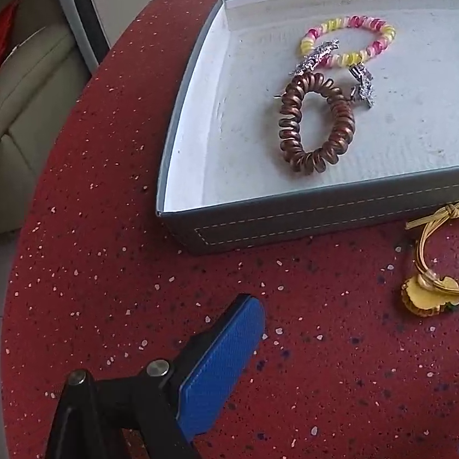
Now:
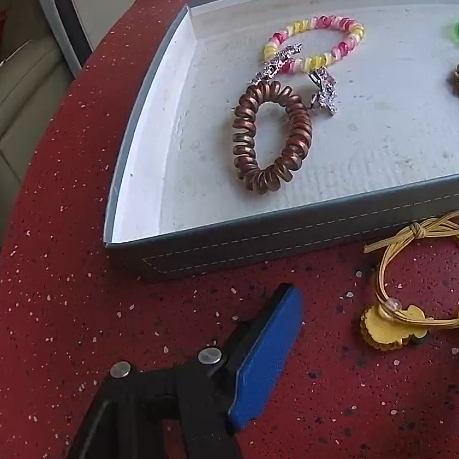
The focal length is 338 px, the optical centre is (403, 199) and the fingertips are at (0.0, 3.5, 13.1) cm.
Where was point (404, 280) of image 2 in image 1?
[439, 255]
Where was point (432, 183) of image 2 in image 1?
out of view
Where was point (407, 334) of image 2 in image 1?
[444, 302]
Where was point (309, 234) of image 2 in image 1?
[352, 211]
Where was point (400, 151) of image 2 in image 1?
[433, 143]
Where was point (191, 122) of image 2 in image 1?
[230, 107]
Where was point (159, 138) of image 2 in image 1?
[200, 120]
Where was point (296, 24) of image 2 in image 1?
[330, 22]
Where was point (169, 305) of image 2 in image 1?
[212, 277]
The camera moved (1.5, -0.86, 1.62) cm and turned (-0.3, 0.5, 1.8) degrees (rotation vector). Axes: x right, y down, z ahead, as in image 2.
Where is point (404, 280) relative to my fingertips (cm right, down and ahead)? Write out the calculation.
Same point in image 1: (439, 255)
Lens distortion: small
Corrected for the turn = (439, 255) rotated by (0.3, -0.5, -1.8) degrees = (438, 252)
Parallax in x = 438 - 404 = 34 px
Pixels from centre = 438 - 403 = 35 px
Depth = (focal length × move right - pixels from centre × move ahead) / parallax = (338 × 1.5 - 35 × 1.62) / 34 = (507 - 56.7) / 34 = 450.3 / 34 = 13.2 cm
Right of the camera = (x - centre x) × depth / focal length = (404 - 403) × 13.2 / 338 = 0.0 cm
Down from the camera = (y - centre y) × depth / focal length = (280 - 199) × 13.2 / 338 = 3.2 cm
From the fingertips = (right, down, depth) - fingertips = (0.0, 3.2, 13.2) - (0.0, 3.5, 13.1) = (0.0, -0.3, 0.1) cm
If I closed now, would that point be between the fingertips? yes
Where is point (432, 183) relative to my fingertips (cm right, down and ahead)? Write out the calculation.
Same point in image 1: out of view, so can't triangulate
Depth ≈ 11.3 cm
Right of the camera = (x - centre x) × depth / focal length = (432 - 403) × 11.3 / 338 = 1.0 cm
Down from the camera = (y - centre y) × depth / focal length = (183 - 199) × 11.3 / 338 = -0.5 cm
From the fingertips = (right, down, depth) - fingertips = (1.0, -0.5, 11.3) - (0.0, 3.5, 13.1) = (1.0, -4.0, -1.8) cm
If I closed now, would that point be between the fingertips? no
